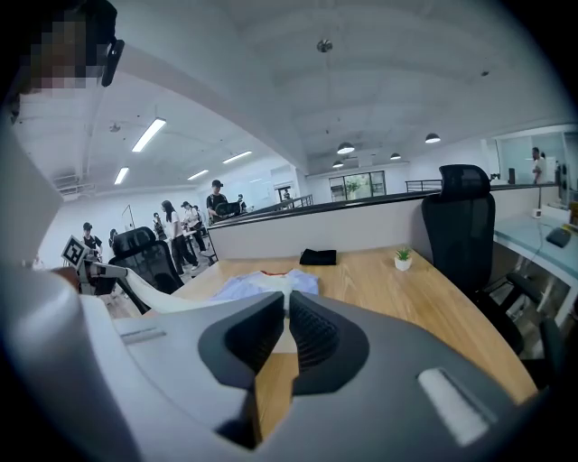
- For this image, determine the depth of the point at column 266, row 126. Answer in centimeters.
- 187.7 centimeters
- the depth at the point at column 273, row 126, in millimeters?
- 2151 millimeters
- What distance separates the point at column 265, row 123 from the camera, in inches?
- 71.3 inches
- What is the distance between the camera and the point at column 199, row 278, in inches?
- 27.2 inches
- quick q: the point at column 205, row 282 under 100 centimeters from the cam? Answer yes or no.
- Yes
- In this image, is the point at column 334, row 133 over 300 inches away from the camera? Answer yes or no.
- No
